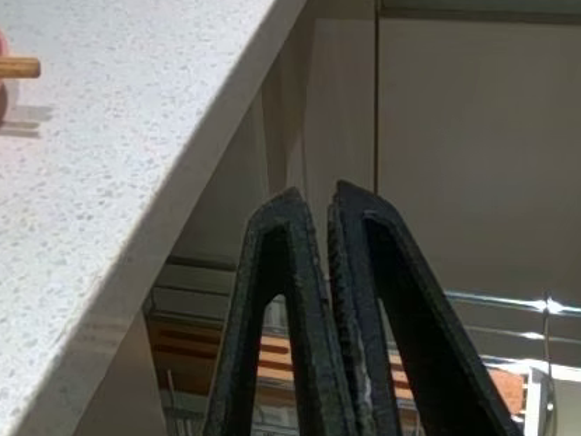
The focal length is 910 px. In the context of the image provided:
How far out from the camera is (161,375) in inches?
29.16

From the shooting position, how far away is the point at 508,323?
0.913 meters

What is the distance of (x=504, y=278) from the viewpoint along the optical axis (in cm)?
88.6

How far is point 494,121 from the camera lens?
0.793 m

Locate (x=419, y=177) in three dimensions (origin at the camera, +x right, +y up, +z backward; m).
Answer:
(0.114, 0.036, -0.841)

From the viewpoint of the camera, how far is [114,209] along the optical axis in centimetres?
42.2

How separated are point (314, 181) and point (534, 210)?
0.660 ft

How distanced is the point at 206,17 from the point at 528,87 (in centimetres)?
30.1

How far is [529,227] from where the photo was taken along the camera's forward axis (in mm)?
848

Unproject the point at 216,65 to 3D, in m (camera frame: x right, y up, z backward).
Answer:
(-0.046, 0.089, -0.540)

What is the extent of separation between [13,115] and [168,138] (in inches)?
3.78

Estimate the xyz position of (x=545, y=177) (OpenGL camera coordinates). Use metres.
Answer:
(0.219, 0.035, -0.813)

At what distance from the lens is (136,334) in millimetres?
508

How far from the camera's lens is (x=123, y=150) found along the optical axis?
46.6 centimetres

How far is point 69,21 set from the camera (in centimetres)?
60.6
